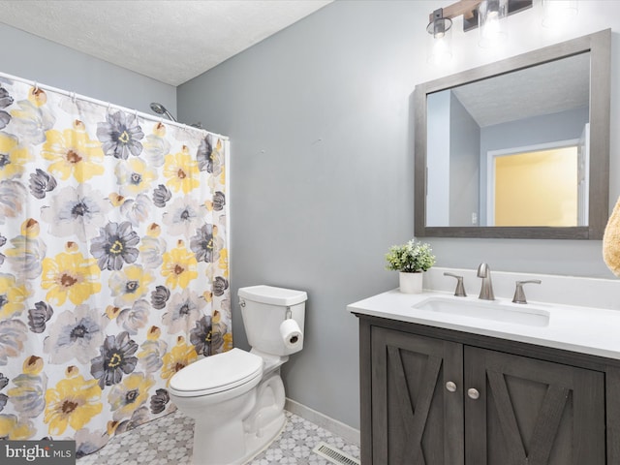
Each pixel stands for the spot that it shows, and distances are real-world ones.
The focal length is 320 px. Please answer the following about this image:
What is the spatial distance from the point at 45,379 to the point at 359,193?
1.83 m

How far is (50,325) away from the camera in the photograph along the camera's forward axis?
1584 mm

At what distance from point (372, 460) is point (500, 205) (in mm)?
1116

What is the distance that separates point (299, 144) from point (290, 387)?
1540mm

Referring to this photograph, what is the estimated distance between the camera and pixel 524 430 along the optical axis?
0.88 meters

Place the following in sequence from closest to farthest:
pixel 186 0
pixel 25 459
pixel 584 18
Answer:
pixel 584 18, pixel 25 459, pixel 186 0

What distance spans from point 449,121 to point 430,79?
0.22 meters

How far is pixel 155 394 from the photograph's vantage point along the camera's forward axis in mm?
1997

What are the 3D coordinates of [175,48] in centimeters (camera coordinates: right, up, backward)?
(-95, 130, -225)

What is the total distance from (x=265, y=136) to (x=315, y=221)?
2.36ft

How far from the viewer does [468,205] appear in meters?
1.39

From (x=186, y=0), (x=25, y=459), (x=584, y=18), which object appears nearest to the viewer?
(x=584, y=18)

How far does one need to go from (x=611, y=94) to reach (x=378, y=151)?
880 mm

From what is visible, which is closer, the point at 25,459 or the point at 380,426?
the point at 380,426

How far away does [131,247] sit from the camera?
1896 mm

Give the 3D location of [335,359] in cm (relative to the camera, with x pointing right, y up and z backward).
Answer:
(15, -73, -182)

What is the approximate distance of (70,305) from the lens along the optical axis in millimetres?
1652

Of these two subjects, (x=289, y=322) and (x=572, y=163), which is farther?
(x=289, y=322)

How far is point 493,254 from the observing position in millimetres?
1335

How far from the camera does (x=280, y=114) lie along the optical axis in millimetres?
2072

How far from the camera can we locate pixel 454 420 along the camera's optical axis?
3.24 ft

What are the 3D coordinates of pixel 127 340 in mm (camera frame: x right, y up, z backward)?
(-1074, -635, -1874)

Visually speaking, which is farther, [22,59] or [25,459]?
[22,59]
